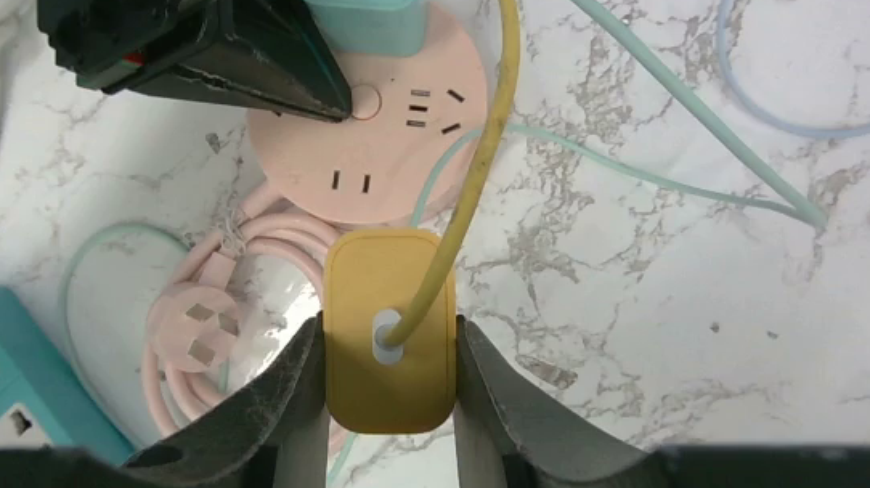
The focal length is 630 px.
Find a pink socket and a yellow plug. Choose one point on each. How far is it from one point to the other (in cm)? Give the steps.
Pink socket: at (357, 172), depth ~ 25.4 cm
Yellow plug: at (381, 390), depth ~ 13.5 cm
Gap across the image ~ 6.3 cm
Depth gap = 25.4 - 13.5 = 11.9 cm
Straight-line distance = sqrt(gap across the image**2 + depth gap**2) = sqrt(6.3**2 + 11.9**2) = 13.5 cm
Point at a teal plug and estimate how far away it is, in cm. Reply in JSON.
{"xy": [369, 13], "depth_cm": 21.9}
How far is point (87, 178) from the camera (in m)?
0.301
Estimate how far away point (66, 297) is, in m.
0.297
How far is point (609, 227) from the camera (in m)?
0.268
